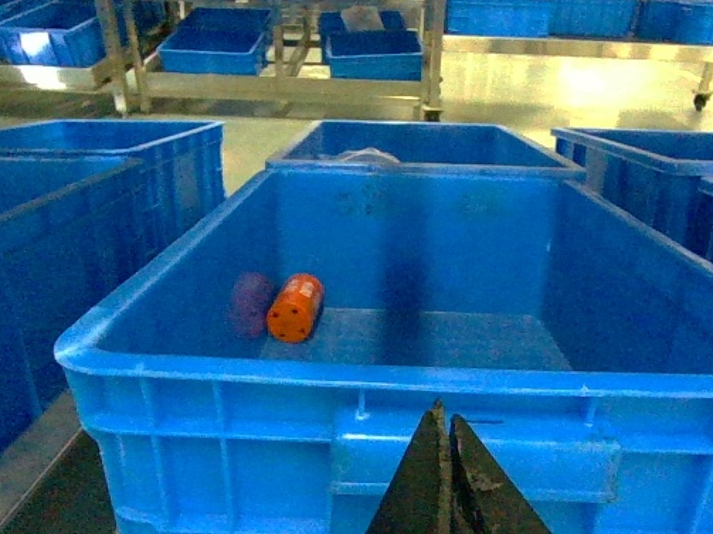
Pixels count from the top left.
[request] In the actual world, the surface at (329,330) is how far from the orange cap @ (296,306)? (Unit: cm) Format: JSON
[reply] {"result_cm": 6.8}
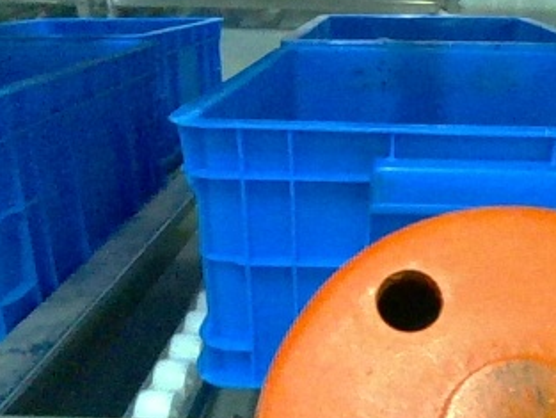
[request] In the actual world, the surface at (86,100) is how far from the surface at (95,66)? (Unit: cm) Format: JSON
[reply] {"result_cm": 3.7}
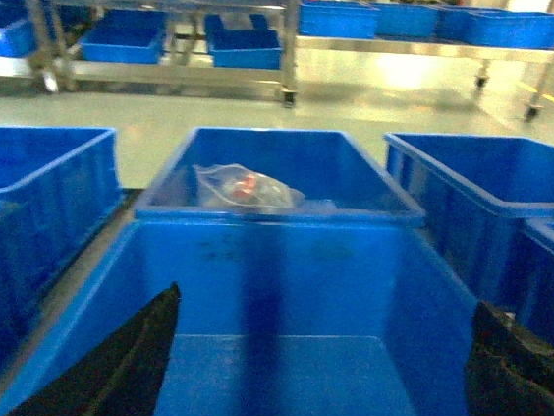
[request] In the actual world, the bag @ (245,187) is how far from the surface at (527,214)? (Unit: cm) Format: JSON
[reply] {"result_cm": 43.7}
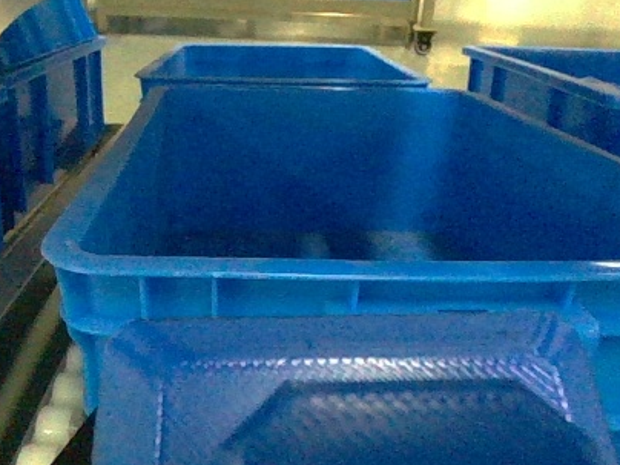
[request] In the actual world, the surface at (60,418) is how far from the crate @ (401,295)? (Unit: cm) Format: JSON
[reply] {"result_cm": 26.4}
